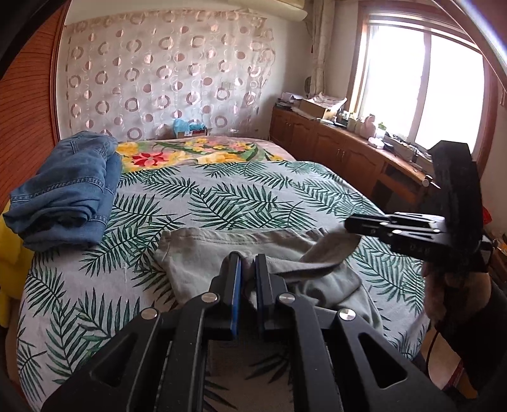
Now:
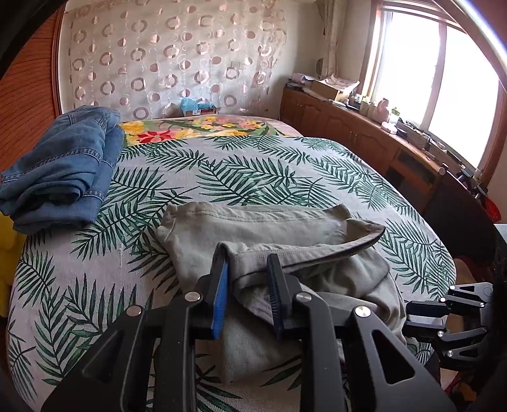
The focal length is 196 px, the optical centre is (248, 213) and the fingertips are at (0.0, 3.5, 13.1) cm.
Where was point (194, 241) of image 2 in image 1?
[185, 261]
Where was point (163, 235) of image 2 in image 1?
[159, 257]
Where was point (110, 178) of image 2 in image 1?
[111, 203]
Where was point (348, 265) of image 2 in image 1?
[320, 278]
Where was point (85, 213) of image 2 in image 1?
[92, 235]
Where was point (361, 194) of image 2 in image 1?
[339, 214]
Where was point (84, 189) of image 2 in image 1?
[90, 214]
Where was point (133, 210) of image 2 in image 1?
[134, 234]
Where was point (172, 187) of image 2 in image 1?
[167, 214]
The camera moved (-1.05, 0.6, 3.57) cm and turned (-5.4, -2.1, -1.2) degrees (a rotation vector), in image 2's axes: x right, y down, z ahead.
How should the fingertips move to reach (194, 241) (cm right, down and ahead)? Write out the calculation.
Match in image 1: (185, 261)
Lens distortion: small
Corrected for the turn = (185, 261) rotated by (5.4, 2.1, 1.2) degrees = (193, 240)
Disparity in x = 193 - 194 = -1 px, too small to triangulate
Depth by eye ≈ 16.4 cm
Right of the camera ≈ -4.7 cm
Down from the camera ≈ 2.4 cm
Offset = (right, down, depth) - fingertips = (-4.7, 2.4, 16.4) - (0.0, 3.5, 13.1) = (-4.7, -1.1, 3.3) cm
If I closed now, would that point be between the fingertips? no
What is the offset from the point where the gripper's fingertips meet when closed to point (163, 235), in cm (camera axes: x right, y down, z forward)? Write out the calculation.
Match in image 1: (159, 257)
Lens distortion: small
Corrected for the turn = (159, 257) rotated by (5.4, 2.1, 1.2) degrees = (168, 236)
Disparity in x = 168 - 163 = 5 px, too small to triangulate
Depth by eye ≈ 16.7 cm
Right of the camera ≈ -7.9 cm
Down from the camera ≈ 2.1 cm
Offset = (right, down, depth) - fingertips = (-7.9, 2.1, 16.7) - (0.0, 3.5, 13.1) = (-7.9, -1.4, 3.6) cm
If I closed now, would that point be between the fingertips? no
